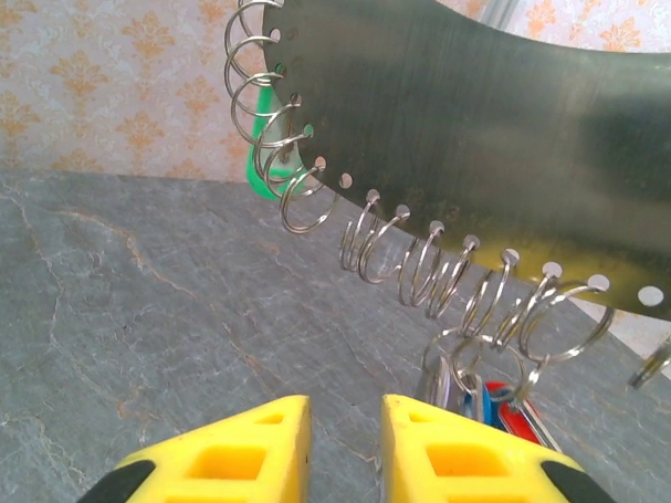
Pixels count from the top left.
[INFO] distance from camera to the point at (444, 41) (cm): 9.7
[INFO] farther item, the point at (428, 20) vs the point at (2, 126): point at (2, 126)
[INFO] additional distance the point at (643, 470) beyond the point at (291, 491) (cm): 32.1
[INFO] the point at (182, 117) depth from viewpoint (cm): 61.1
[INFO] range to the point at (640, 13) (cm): 58.1
